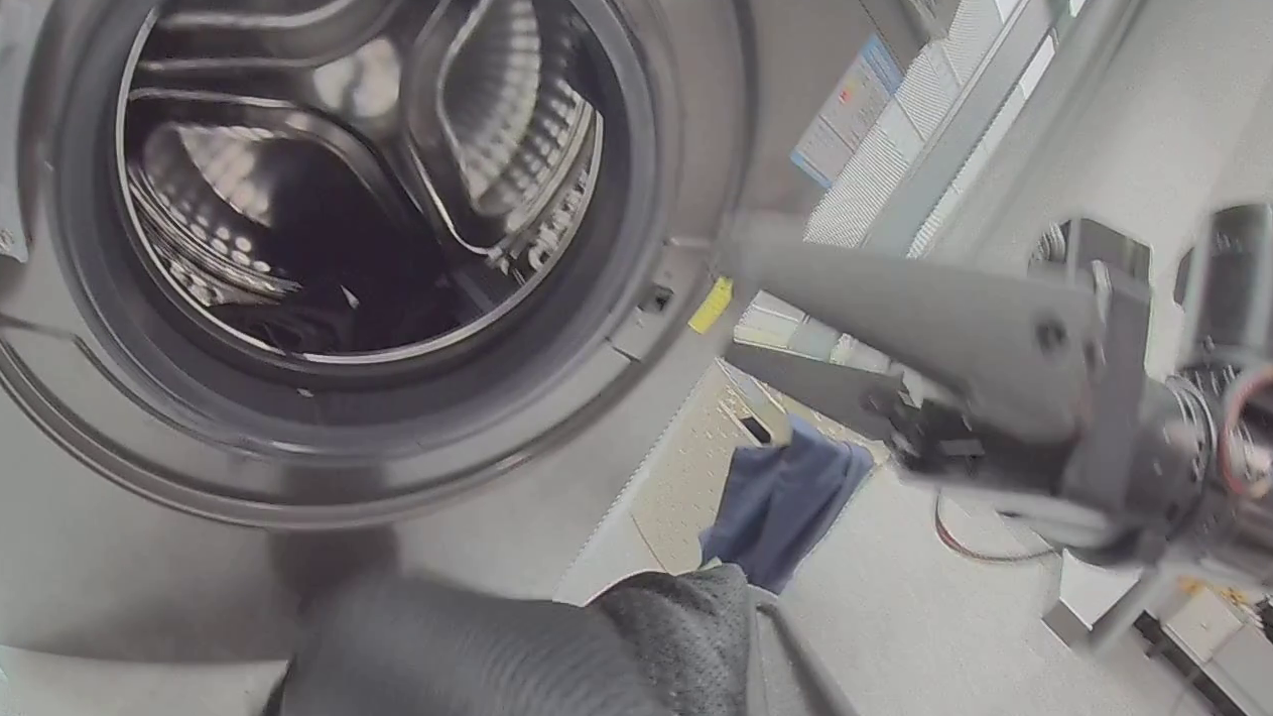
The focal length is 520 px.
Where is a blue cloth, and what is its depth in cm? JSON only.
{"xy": [784, 496], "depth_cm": 63.4}
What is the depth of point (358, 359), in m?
0.338
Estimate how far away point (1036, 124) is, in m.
1.869
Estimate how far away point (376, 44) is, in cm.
38.3
